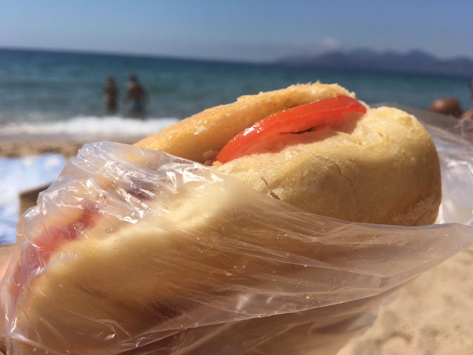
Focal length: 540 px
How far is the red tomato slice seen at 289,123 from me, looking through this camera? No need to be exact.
8 inches.
